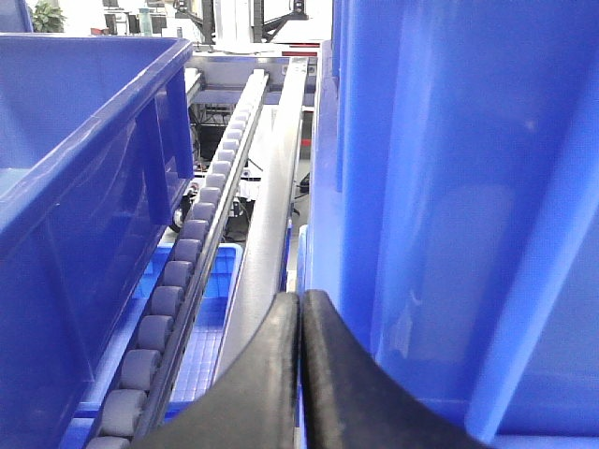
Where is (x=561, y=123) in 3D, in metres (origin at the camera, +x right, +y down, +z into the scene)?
(0.044, -0.014, 0.079)

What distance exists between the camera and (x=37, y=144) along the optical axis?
1.939 ft

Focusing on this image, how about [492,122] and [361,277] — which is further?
[361,277]

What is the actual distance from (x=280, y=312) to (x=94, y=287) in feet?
0.902

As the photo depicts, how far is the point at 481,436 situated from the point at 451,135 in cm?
7.4

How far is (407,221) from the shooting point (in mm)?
95

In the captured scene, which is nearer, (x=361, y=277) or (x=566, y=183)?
(x=566, y=183)

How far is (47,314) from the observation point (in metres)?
0.263

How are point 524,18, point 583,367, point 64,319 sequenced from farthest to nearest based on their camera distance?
point 64,319, point 583,367, point 524,18

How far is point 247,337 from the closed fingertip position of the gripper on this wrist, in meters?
0.254

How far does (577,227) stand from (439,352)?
0.042 meters

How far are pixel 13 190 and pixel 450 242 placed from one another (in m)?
0.233

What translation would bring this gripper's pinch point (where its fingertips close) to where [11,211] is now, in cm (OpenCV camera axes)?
(-13.9, -2.9, 10.3)

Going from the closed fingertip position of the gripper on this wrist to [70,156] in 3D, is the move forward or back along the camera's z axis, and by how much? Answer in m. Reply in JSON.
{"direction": "forward", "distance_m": 0.150}

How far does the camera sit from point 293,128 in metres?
0.686

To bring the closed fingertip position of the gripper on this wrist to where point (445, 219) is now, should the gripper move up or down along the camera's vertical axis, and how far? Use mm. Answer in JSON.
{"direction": "up", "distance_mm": 28}

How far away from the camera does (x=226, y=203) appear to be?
1.575ft

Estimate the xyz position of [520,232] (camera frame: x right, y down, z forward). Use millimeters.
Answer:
(42, 4, 89)

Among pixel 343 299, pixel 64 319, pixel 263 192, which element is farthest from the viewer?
pixel 263 192

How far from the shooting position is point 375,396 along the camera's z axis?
2.84 inches

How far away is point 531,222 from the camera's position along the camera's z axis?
0.088 meters

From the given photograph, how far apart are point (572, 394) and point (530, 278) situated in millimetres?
37

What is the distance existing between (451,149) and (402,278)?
31 mm

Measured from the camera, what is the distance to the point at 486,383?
0.106 meters

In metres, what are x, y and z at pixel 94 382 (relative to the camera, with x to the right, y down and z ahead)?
(-0.173, 0.145, 0.392)

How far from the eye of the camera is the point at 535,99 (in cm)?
7.7

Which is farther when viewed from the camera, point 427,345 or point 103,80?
point 103,80
